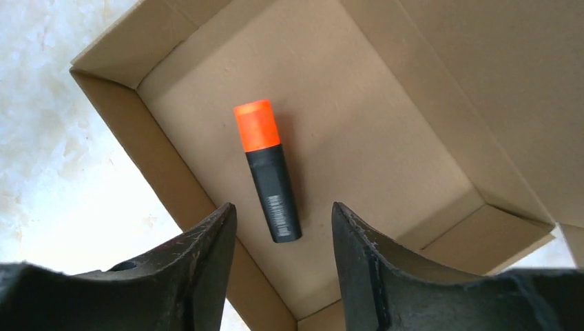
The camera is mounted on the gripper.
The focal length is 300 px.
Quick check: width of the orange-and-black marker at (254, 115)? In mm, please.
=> 25 mm
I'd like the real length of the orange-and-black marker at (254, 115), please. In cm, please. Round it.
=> 11 cm
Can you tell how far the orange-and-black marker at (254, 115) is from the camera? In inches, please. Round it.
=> 8 in
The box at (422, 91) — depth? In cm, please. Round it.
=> 20 cm
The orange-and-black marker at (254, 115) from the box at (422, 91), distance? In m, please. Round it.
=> 0.12 m
